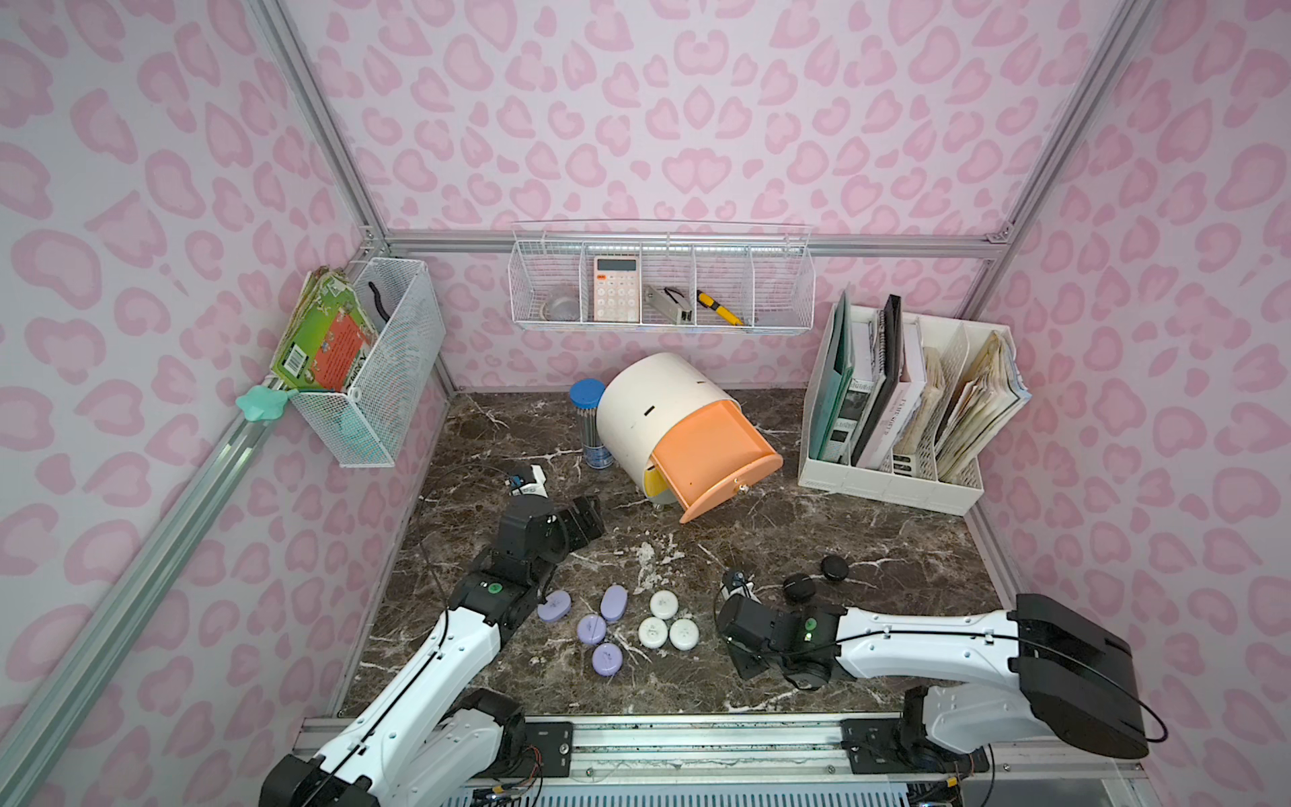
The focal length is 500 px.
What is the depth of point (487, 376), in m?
1.245
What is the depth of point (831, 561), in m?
0.931
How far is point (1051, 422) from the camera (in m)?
0.905
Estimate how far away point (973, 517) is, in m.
1.023
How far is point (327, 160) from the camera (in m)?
0.826
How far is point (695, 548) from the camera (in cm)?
96.1
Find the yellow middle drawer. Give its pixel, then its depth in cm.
(654, 483), 88.6 cm
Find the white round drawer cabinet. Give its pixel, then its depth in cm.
(642, 397), 93.1 cm
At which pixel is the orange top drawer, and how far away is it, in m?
(707, 455), 0.880 m
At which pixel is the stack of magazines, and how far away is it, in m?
(992, 387), 0.862 m
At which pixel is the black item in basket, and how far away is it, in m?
(376, 293), 0.899 m
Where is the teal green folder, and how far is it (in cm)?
(839, 376), 82.1 cm
